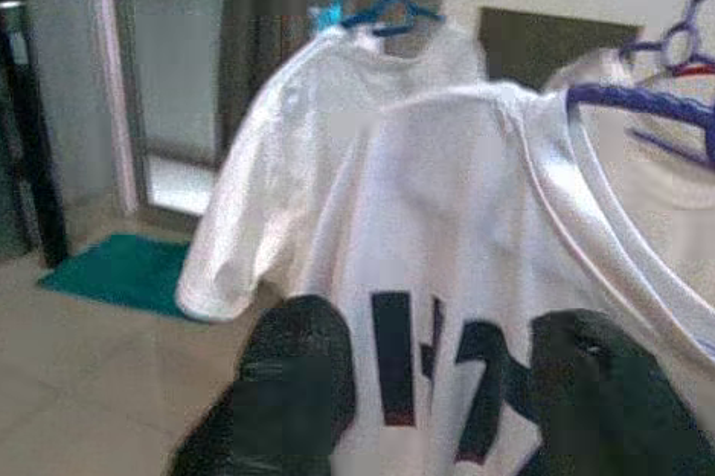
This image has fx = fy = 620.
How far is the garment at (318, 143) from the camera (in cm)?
58.6
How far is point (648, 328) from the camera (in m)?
0.220
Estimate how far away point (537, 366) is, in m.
0.094
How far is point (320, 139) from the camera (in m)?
0.576
